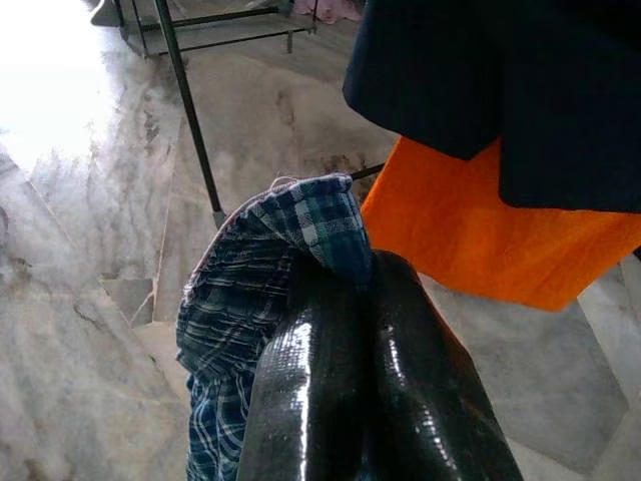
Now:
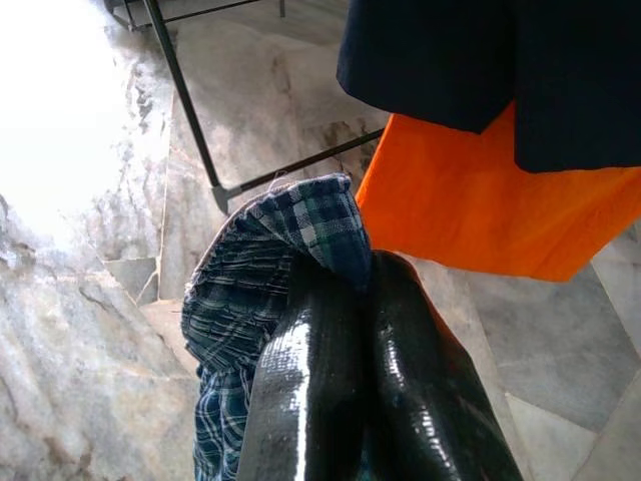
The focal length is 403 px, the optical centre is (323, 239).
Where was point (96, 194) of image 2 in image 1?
[98, 213]
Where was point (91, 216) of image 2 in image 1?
[91, 235]
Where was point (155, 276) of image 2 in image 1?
[151, 297]
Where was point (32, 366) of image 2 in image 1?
[19, 384]
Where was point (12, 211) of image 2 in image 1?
[12, 225]
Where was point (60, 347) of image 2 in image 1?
[49, 365]
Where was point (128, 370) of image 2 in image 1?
[117, 392]
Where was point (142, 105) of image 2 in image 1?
[149, 129]
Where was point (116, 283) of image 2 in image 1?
[111, 302]
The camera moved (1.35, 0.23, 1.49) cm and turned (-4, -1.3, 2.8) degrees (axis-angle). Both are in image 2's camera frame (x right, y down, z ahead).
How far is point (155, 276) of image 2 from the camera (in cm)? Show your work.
Same point in image 1: (151, 297)
Lens distortion: small
Corrected for the turn = (151, 297) rotated by (4, 1.3, -2.8) degrees = (165, 276)
Shift in x = 165 - 155 = 10 px
Pixels from centre = 165 - 323 = -158 px
Depth = (focal length × move right - pixels from centre × move ahead) / shift = (403 × 1.35 - (-158) × 1.49) / 10 = (544.05 - (-235.42)) / 10 = 779.47 / 10 = 77.9 cm
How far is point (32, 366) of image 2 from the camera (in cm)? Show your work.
Same point in image 1: (19, 384)
Lens distortion: small
Corrected for the turn = (19, 384) rotated by (4, 1.3, -2.8) degrees = (46, 365)
Shift in x = 46 - 32 = 14 px
Pixels from centre = 46 - 323 = -277 px
Depth = (focal length × move right - pixels from centre × move ahead) / shift = (403 × 1.35 - (-277) × 1.49) / 14 = (544.05 - (-412.73)) / 14 = 956.78 / 14 = 68.3 cm
